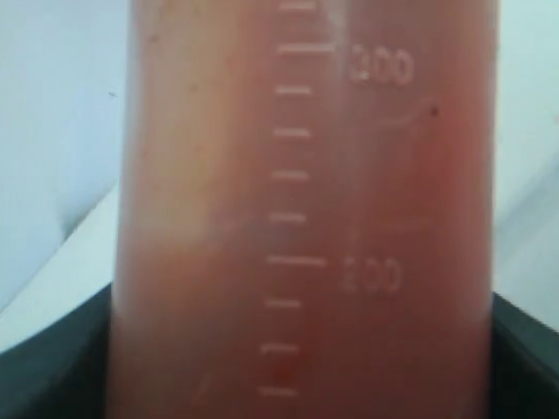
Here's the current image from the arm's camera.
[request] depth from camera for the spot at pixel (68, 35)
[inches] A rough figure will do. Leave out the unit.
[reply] 18
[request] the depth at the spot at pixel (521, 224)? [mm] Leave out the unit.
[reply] 294
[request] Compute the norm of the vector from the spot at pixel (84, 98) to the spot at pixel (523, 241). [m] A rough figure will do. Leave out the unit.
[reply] 0.41
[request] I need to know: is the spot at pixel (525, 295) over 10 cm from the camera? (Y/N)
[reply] Y.
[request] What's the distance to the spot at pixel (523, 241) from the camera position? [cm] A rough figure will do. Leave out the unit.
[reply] 29
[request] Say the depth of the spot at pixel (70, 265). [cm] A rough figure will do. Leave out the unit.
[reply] 57
